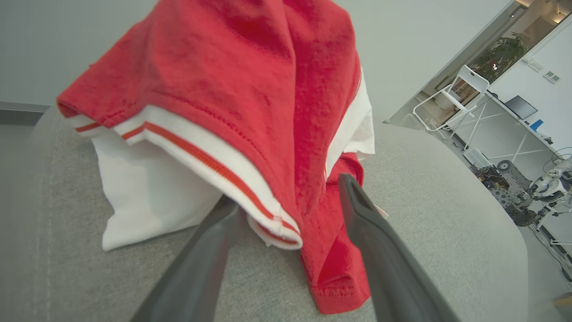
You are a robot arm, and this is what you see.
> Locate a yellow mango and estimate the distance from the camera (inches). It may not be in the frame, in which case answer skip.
skip
> Give the pixel coordinates of any seat. It may not be in the frame, in which case answer skip.
(449, 201)
> Need depth of the surface at (155, 186) from the camera. Measure in inches. Tell me briefly.
Roughly 6.2 inches from the viewpoint.
